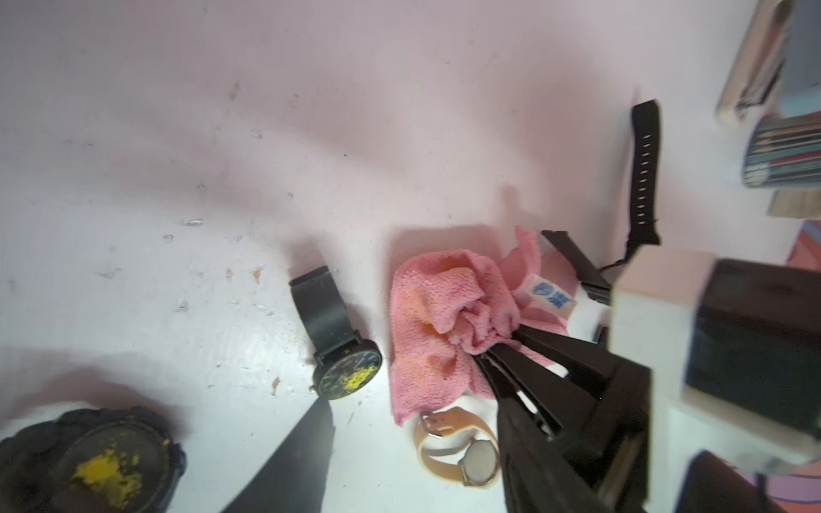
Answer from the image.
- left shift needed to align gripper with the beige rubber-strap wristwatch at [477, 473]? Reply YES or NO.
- NO
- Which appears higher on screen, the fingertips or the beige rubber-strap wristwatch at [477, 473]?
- The fingertips are higher in the frame.
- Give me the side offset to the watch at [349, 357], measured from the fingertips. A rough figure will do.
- About 3 centimeters to the left.
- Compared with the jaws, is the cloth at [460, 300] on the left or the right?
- Right, as far as I can tell.
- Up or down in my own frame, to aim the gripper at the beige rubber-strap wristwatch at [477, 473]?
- Move down.
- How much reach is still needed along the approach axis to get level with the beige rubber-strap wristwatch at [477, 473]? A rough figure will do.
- About 7 centimeters.
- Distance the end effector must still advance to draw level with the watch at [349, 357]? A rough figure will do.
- 5 centimeters along the approach axis.
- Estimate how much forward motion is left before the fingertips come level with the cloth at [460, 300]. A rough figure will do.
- That'd be 8 centimeters.
